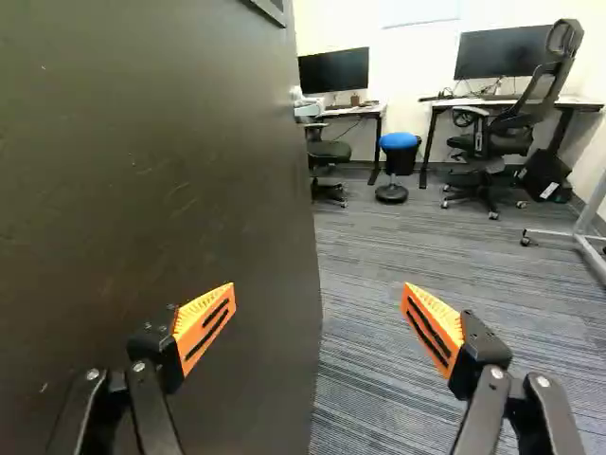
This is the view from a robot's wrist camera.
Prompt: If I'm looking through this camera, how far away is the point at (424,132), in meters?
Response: 2.633 meters

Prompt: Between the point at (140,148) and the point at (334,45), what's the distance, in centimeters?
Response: 318.2 centimeters

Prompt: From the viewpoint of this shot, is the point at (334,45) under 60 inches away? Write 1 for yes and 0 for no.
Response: 0

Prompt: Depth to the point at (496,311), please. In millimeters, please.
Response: 1134 millimeters

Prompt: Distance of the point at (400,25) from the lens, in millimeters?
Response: 2225 millimeters

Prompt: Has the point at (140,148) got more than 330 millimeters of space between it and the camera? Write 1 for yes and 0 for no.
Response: 0

